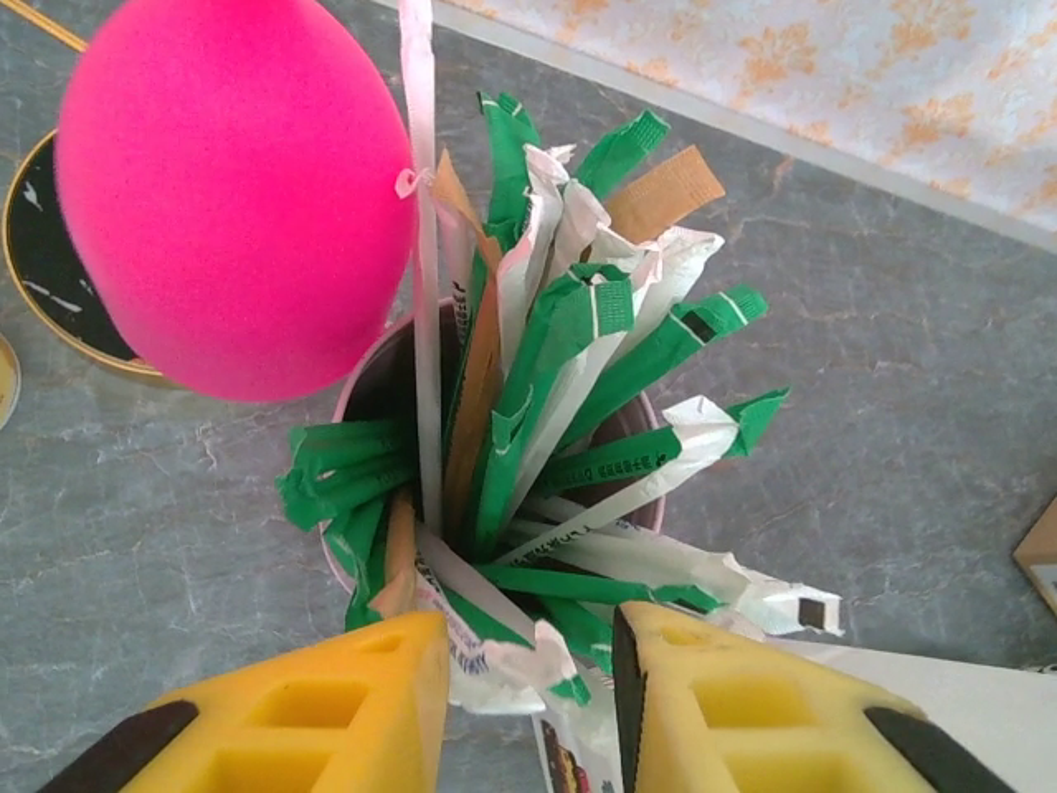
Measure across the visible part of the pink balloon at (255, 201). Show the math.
Real span ≈ 7.0 cm
Opposite edges: (58, 201), (413, 201)
Apparent span = 413 − 58 = 355 px
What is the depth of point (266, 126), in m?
0.111
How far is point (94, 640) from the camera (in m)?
0.277
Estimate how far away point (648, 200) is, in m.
0.160
